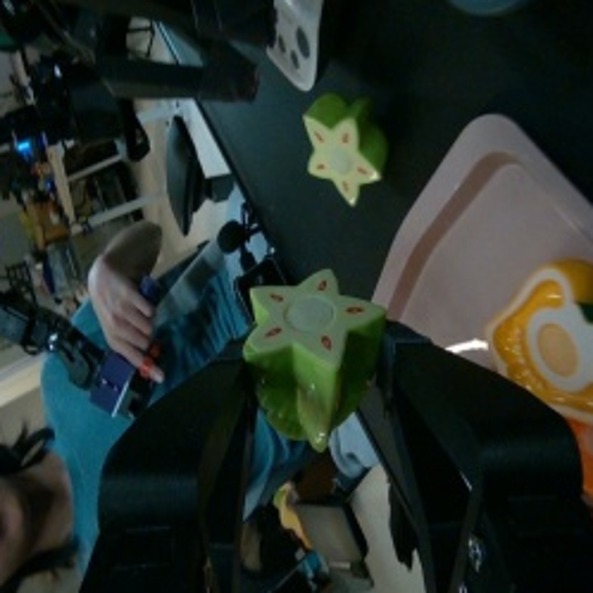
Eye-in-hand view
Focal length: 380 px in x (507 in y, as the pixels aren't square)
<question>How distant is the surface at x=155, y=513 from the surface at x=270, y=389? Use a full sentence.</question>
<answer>A straight line from the surface at x=270, y=389 to the surface at x=155, y=513 would be 4.8 cm long.</answer>
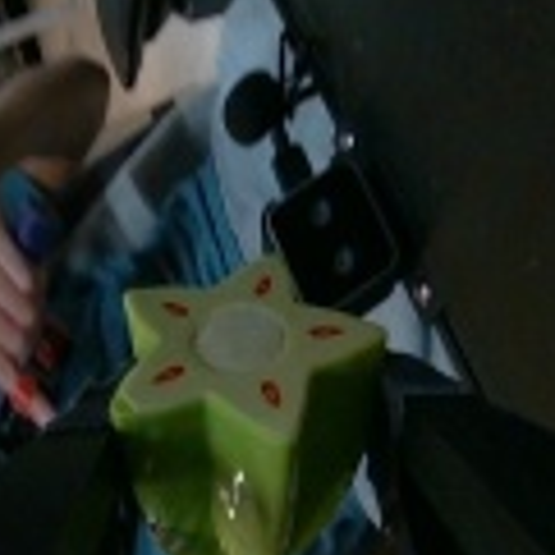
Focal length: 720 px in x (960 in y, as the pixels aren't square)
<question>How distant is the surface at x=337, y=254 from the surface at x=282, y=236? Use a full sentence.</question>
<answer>A straight line from the surface at x=282, y=236 to the surface at x=337, y=254 would be 2.4 cm long.</answer>
